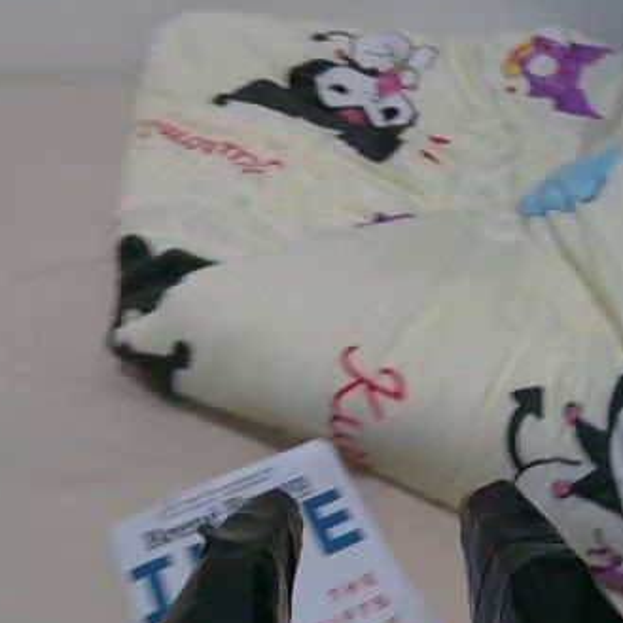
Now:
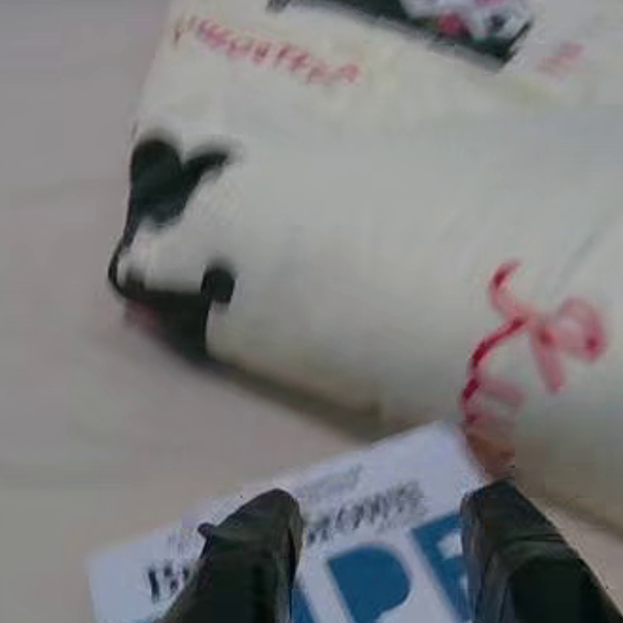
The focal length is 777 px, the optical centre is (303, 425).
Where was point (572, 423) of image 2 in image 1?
[391, 438]
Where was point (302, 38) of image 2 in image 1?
[240, 134]
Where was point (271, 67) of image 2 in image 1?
[217, 157]
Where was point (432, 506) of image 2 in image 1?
[317, 488]
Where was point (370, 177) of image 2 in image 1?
[274, 284]
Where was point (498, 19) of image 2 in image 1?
[393, 110]
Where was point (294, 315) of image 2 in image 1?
[229, 373]
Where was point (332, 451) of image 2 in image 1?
[257, 456]
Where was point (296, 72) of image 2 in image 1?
[236, 164]
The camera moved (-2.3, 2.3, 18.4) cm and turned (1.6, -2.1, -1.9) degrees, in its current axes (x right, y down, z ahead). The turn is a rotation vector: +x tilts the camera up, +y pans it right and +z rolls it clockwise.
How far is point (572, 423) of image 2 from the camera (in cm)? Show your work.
Same point in image 1: (391, 438)
Lens distortion: small
Without the rotation = (391, 438) rotated by (-1.6, 2.1, 1.9) degrees = (419, 463)
Disparity in x = 419 - 572 = -153 px
Pixels from centre = 419 - 303 = 116 px
Depth = (focal length × move right - pixels from centre × move ahead) / disparity = (777 × (-2.3) - 116 × 18.4) / (-153) = (-1787.1 - 2134.4) / (-153) = -3921.5 / (-153) = 25.6 cm
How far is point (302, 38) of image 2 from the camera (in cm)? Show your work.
Same point in image 1: (240, 134)
Lens distortion: small
Without the rotation = (240, 134) rotated by (-1.6, 2.1, 1.9) degrees = (278, 158)
Disparity in y = 158 - 38 = 120 px
Pixels from centre = 158 - 425 = -267 px
Depth = (focal length × move down - pixels from centre × move ahead) / disparity = (777 × 2.3 - (-267) × 18.4) / 120 = (1787.1 - (-4912.8)) / 120 = 6699.9 / 120 = 55.8 cm
